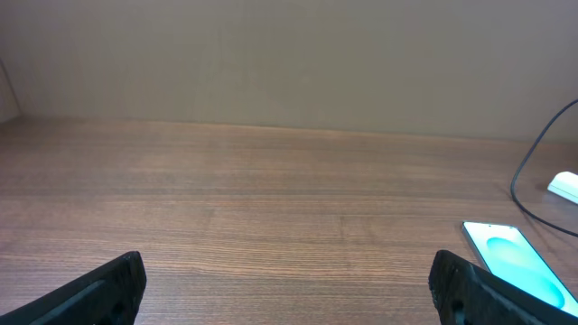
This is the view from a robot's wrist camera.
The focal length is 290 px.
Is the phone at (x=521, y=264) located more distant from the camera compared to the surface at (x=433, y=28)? No.
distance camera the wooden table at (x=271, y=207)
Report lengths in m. Approx. 0.398 meters.
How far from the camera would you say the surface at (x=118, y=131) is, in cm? Approx. 58.1 centimeters.
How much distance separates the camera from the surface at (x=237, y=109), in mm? Approx. 634 millimeters.
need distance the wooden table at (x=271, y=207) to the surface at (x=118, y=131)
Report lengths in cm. Approx. 38.6 centimeters.
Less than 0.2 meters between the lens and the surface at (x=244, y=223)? No.
